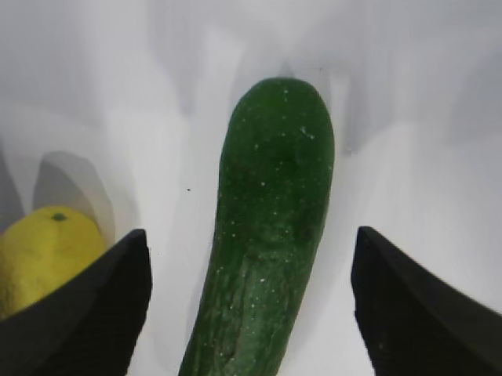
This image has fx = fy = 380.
<question>Which way in the image would the cucumber need to slide to cover the lemon, right or left?</question>
<answer>Left</answer>
<question>Answer false or true: the lemon is to the left of the cucumber.</question>
<answer>True</answer>
